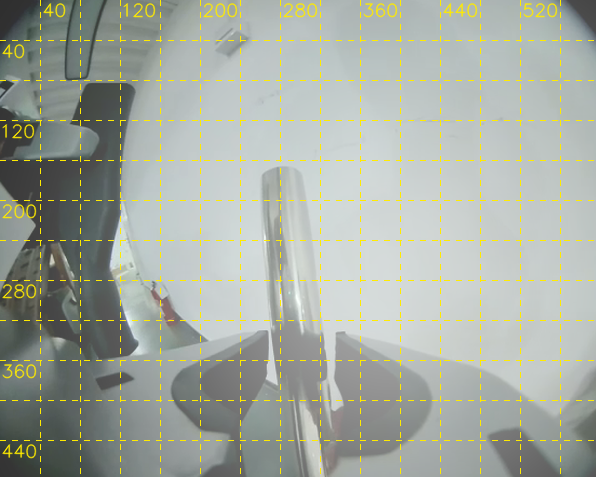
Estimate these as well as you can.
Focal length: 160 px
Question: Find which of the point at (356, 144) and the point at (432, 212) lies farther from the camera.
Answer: The point at (356, 144).

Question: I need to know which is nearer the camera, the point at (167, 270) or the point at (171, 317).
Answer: The point at (167, 270).

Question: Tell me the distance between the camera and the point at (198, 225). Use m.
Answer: 0.54 meters.

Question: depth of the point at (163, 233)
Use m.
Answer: 0.79 meters.

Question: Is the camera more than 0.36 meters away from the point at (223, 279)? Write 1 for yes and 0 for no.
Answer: 1

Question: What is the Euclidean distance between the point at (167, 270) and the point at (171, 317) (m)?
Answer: 0.55 meters.

